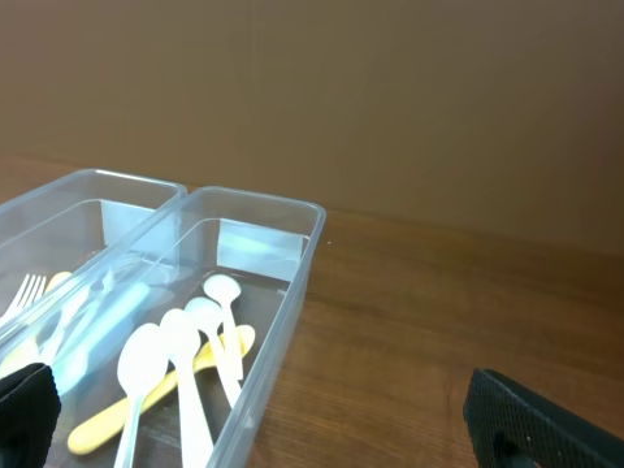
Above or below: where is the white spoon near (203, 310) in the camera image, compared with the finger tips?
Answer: The white spoon near (203, 310) appears above the finger tips in the camera image.
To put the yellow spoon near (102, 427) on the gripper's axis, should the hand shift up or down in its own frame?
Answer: Move the gripper down.
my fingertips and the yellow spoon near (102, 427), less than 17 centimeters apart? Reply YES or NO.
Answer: NO
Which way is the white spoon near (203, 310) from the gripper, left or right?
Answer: Left!
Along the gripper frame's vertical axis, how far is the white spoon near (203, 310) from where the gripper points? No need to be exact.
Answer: Go 15 centimeters down.
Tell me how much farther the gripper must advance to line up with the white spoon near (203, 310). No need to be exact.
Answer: Looks like 25 centimeters.
